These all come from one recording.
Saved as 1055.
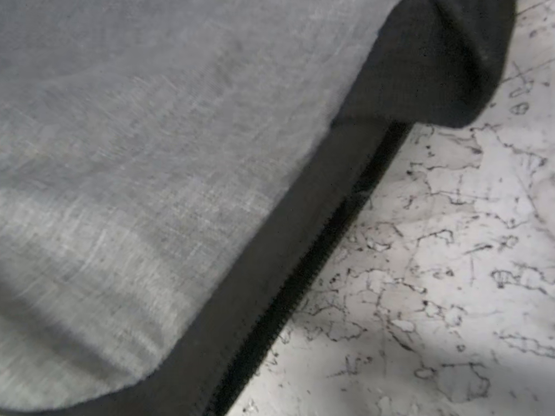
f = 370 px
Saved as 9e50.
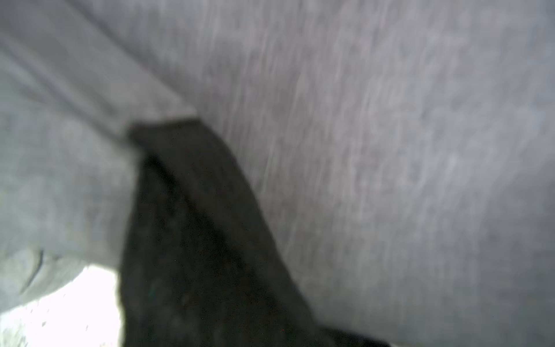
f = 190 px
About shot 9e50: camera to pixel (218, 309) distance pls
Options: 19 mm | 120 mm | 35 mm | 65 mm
65 mm
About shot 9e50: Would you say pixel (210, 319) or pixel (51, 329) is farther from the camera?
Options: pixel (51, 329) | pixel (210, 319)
pixel (51, 329)
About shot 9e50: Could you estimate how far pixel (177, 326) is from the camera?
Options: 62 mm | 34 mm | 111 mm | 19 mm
62 mm
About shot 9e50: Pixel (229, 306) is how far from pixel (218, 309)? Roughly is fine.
4 mm
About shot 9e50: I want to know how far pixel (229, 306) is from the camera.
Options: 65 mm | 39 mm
65 mm
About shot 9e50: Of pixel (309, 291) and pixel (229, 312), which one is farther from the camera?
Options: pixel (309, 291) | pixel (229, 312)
pixel (309, 291)
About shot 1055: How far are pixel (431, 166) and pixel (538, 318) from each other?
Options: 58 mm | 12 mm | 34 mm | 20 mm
58 mm
